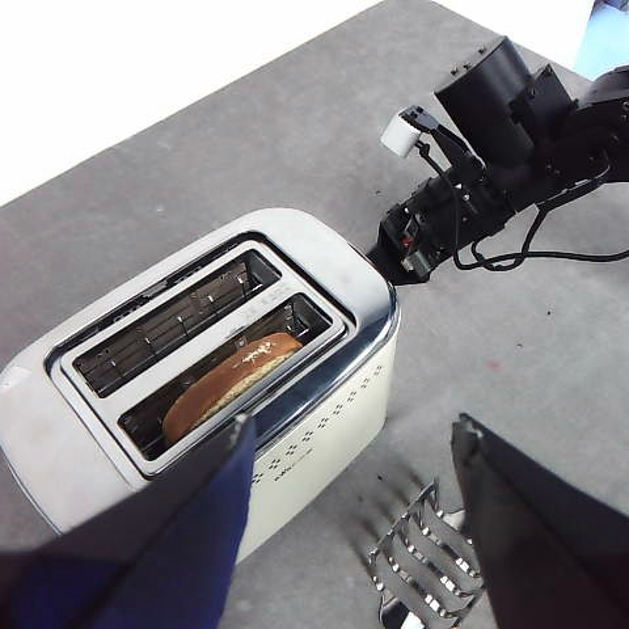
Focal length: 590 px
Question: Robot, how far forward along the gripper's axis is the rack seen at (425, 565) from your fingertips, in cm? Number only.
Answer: 26.1

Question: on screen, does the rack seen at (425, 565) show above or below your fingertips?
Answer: below

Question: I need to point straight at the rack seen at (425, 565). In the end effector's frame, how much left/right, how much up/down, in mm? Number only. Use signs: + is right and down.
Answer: (+55, +282)

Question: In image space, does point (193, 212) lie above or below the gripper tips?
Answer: above

